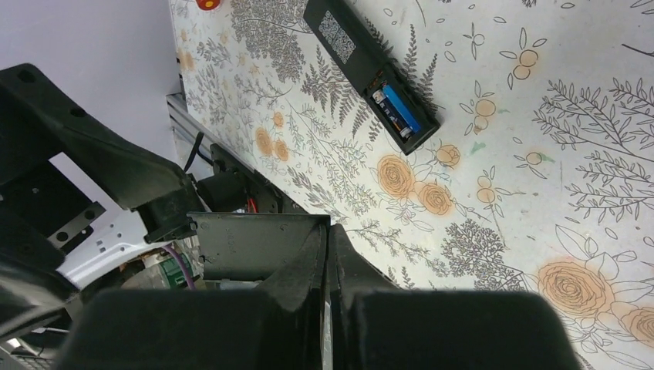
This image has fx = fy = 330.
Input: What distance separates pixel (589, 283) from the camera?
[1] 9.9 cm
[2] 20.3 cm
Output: [2]
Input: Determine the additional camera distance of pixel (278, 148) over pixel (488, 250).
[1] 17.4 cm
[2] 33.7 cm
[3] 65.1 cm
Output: [1]
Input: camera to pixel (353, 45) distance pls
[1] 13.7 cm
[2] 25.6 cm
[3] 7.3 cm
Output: [2]
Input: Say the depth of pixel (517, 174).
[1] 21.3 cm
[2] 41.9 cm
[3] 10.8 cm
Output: [1]
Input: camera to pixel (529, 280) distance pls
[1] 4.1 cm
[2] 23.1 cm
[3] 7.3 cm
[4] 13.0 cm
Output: [2]
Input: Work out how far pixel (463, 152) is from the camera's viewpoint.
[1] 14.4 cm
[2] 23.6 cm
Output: [2]
